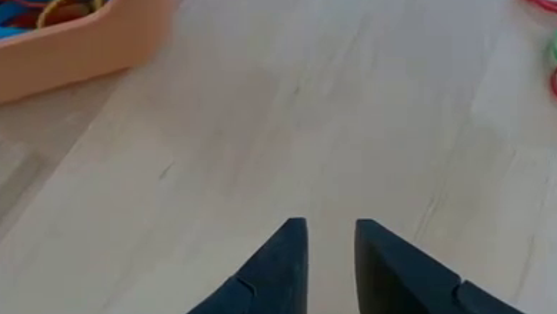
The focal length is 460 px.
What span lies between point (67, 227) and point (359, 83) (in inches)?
5.35

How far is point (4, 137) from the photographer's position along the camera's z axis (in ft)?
0.605

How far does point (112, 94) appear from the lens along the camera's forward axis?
0.641ft

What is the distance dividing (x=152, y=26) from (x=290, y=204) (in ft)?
0.288

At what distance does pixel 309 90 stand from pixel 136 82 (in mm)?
75

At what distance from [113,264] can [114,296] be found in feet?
0.038

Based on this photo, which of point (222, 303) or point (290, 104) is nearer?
point (222, 303)

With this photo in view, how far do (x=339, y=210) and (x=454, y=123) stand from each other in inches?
2.69

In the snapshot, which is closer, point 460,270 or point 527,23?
point 460,270

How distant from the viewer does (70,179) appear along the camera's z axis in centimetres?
18.2

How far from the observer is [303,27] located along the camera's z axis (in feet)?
0.710

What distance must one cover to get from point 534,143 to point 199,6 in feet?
0.542

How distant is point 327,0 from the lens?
0.731ft

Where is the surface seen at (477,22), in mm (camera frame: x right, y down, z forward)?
(98, -66, 228)

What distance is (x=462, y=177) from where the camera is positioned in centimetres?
19.9

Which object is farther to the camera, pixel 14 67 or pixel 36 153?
pixel 36 153

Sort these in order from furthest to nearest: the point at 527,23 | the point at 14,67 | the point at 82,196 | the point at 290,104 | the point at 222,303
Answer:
the point at 527,23 → the point at 290,104 → the point at 82,196 → the point at 14,67 → the point at 222,303

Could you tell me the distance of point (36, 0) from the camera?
0.183 m

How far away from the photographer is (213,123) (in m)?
0.196

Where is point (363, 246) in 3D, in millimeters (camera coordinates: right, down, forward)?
(17, 18, 95)

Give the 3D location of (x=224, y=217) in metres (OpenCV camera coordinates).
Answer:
(-0.021, 0.024, 0.183)

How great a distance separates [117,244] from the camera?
175mm

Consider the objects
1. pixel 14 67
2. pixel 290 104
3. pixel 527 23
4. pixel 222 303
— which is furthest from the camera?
pixel 527 23
